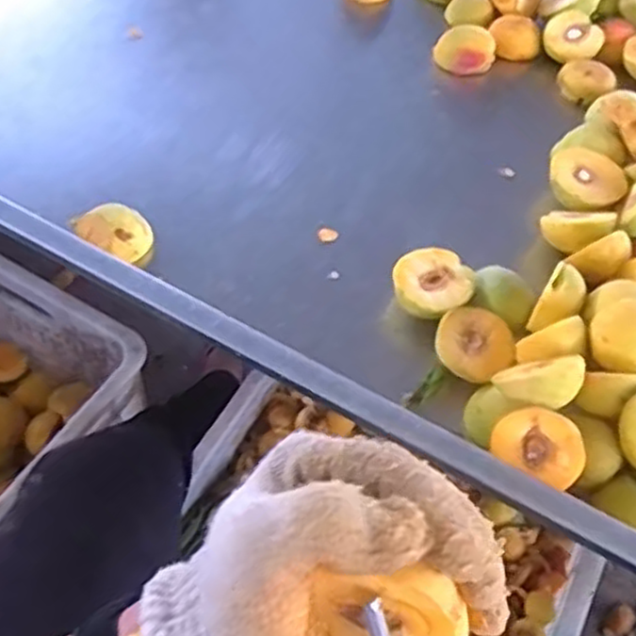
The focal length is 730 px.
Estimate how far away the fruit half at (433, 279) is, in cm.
60.6
